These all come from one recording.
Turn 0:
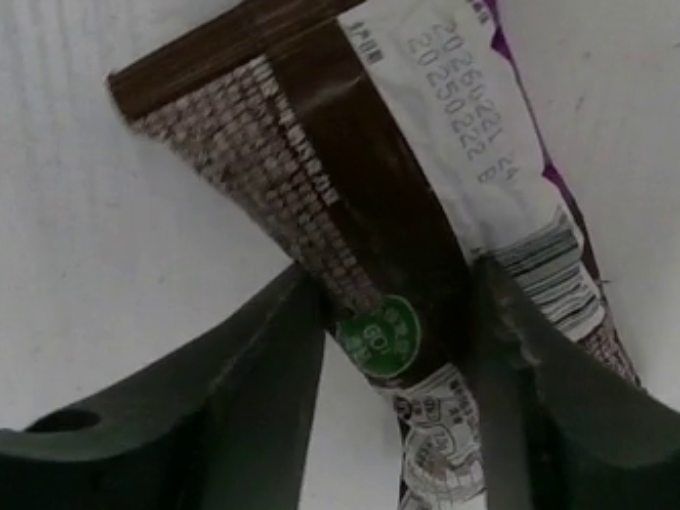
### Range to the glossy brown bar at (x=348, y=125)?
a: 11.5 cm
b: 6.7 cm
a

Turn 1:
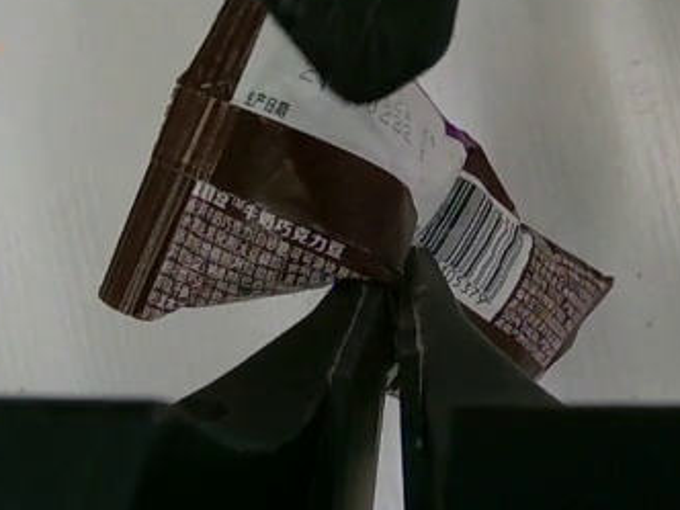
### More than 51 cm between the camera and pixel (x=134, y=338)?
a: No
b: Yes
a

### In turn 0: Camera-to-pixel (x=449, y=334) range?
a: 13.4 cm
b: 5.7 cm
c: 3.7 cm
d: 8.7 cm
a

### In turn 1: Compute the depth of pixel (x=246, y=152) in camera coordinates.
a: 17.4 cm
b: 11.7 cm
b

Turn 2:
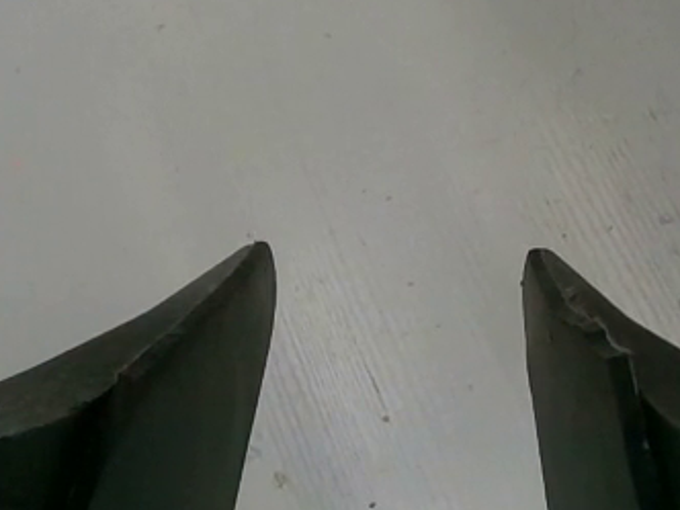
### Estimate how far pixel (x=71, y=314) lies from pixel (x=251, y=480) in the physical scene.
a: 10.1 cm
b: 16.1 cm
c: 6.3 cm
a

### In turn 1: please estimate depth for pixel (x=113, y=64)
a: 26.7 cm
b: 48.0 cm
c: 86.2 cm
a

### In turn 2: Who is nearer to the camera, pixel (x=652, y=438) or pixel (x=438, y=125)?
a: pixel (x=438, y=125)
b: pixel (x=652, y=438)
b

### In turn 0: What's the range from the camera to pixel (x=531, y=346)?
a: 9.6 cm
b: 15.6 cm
a

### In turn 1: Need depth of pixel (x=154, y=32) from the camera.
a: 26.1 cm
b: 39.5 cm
a

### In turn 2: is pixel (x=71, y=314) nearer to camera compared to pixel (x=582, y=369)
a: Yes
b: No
b

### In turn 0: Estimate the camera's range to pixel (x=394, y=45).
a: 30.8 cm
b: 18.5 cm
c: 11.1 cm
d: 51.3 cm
c

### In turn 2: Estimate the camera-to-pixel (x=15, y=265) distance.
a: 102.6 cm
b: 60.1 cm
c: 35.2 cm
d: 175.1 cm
c

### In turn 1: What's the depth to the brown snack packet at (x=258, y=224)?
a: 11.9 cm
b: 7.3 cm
a

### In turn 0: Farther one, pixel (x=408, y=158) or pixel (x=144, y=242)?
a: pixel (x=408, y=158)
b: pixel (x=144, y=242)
b

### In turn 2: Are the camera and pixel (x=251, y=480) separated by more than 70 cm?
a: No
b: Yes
a

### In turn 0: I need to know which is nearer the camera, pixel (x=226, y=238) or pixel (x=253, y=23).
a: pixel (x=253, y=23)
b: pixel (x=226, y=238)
a

